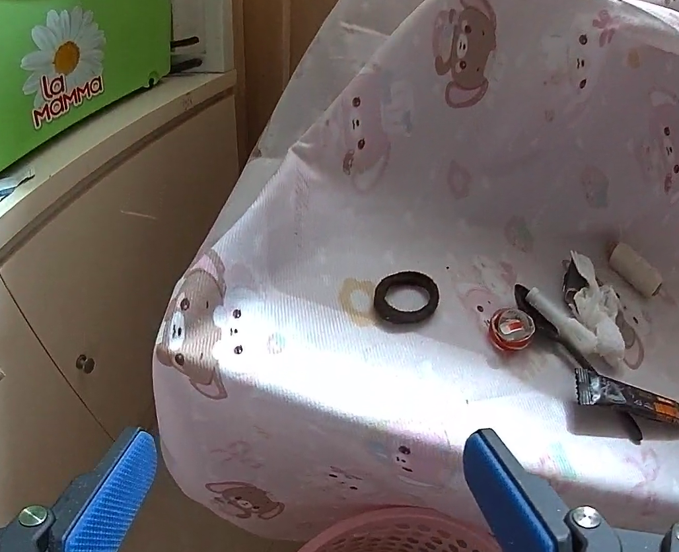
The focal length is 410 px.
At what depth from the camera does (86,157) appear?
1.053ft

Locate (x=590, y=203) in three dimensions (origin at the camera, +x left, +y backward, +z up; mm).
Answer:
(-200, -275, 62)

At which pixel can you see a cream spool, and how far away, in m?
(635, 267), 0.258 m

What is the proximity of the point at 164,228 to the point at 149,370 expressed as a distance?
0.666ft

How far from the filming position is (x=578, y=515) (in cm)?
6.5

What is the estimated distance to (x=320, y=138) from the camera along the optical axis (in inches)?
10.32

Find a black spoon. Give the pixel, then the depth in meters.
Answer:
(551, 330), 0.212 meters

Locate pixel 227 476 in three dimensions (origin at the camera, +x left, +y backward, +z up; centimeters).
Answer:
(8.4, -27.3, -15.2)

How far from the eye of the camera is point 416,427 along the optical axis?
16.8cm

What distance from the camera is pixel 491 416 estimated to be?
0.174m

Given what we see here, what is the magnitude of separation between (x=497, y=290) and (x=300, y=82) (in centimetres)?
23.9

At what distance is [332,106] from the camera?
0.854ft

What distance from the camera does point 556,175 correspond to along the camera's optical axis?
27.9cm

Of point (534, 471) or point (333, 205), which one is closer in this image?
point (534, 471)

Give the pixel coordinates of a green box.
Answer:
(0, 49)

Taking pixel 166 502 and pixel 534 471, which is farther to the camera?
pixel 166 502

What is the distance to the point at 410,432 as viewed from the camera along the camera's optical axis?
0.166m

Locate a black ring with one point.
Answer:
(405,298)

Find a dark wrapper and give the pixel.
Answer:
[630, 398]

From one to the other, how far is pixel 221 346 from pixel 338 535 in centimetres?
22.9

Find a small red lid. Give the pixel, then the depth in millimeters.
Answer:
(510, 330), 207 millimeters

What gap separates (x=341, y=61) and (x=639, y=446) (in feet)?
1.167
